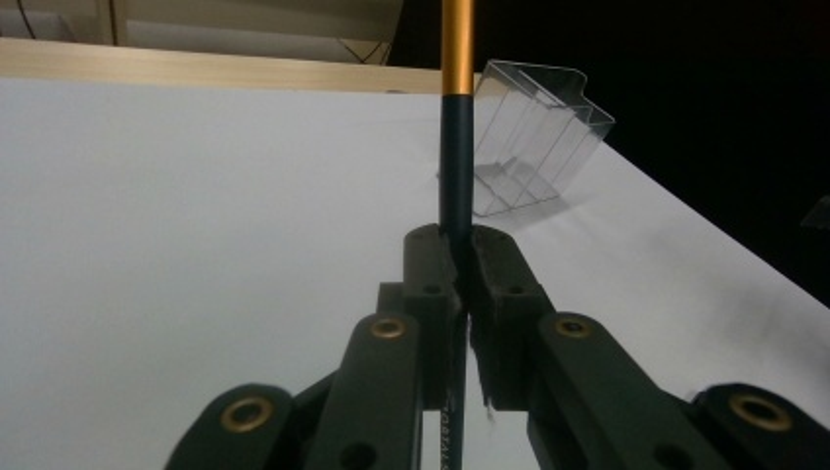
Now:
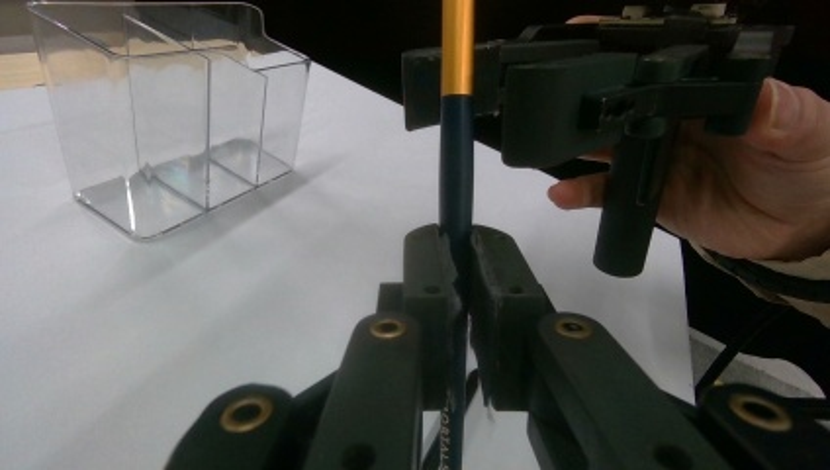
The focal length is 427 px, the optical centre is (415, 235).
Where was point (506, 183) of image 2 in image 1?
[726, 257]
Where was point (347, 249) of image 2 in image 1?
[601, 268]
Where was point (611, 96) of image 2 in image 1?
moved
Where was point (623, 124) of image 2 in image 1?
moved
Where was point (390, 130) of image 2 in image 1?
[626, 183]
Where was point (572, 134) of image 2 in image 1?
moved
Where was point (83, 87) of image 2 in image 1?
[496, 113]
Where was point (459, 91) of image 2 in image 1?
moved
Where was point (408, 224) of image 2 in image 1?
[644, 264]
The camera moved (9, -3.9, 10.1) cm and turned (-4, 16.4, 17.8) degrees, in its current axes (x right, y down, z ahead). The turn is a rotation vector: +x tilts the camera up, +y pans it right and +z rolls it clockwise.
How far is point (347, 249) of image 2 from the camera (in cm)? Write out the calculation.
Same point in image 1: (601, 268)
Lens distortion: small
Without the rotation = (601, 268) rotated by (4, -16.4, -17.8) degrees = (467, 201)
Shift in x = 467 − 347 = 120 px
Pixels from centre = 467 − 415 = 52 px
Depth = (focal length × move right − pixels from centre × move ahead) / shift = (427 × 9 − 52 × 10.1) / 120 = (3843 − 525.2) / 120 = 3317.8 / 120 = 27.6 cm
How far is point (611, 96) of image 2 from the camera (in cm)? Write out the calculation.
Same point in image 1: it moved, so can't triangulate
Depth by eye ≈ 10.2 cm
